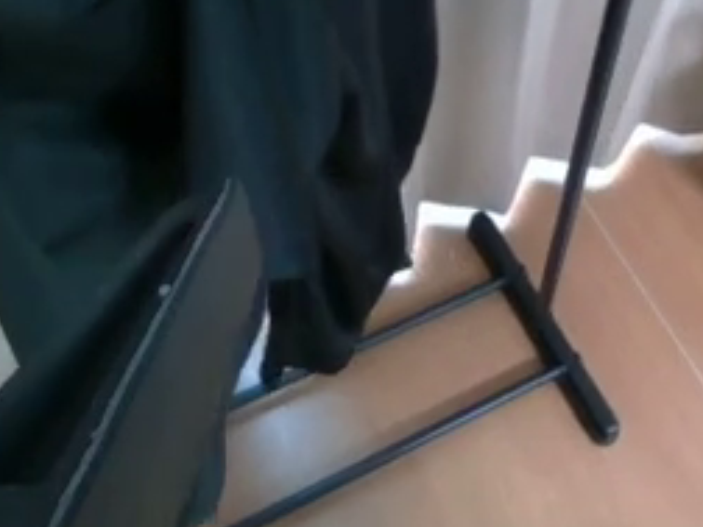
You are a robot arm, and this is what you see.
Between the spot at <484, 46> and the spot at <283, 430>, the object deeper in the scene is the spot at <283, 430>.
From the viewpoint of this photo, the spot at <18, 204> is 0.4 metres away.
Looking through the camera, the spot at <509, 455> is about 1.2 metres away.
